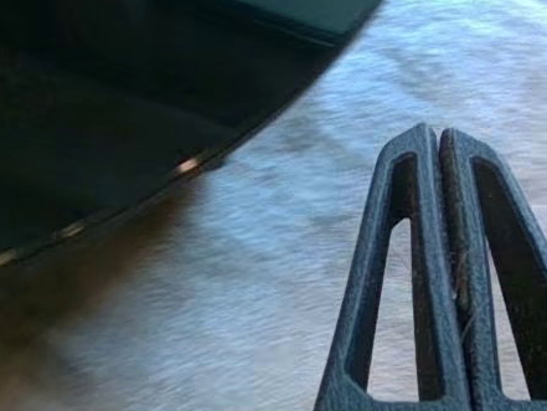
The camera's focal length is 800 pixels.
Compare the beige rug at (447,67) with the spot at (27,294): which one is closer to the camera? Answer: the spot at (27,294)
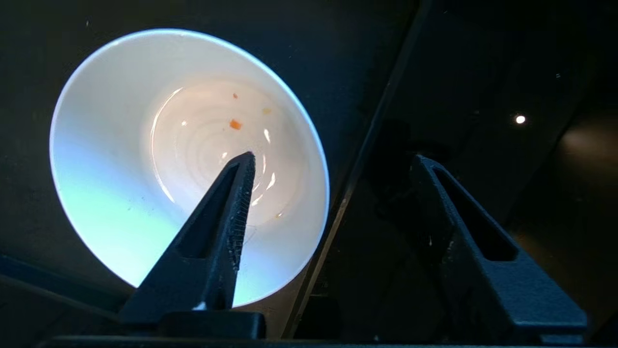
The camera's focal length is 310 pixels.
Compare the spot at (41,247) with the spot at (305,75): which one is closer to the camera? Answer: the spot at (305,75)
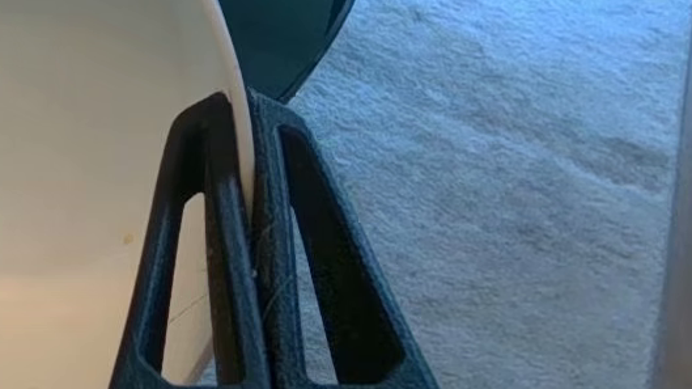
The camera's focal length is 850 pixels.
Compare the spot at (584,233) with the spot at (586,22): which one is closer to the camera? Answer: the spot at (584,233)
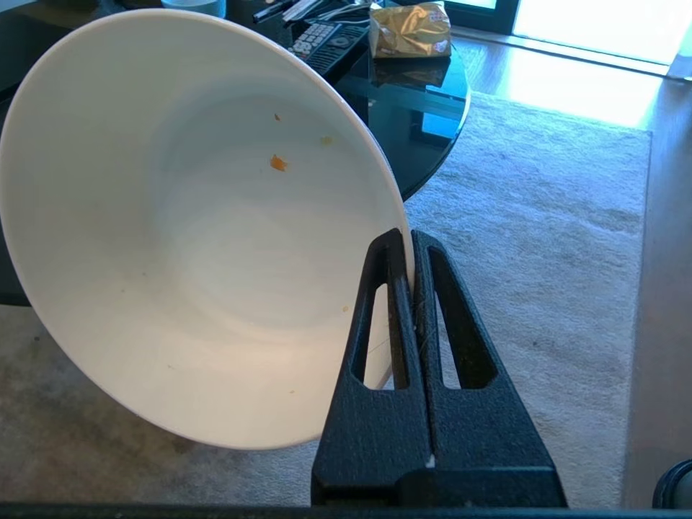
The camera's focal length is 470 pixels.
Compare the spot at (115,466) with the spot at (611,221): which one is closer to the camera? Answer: the spot at (115,466)
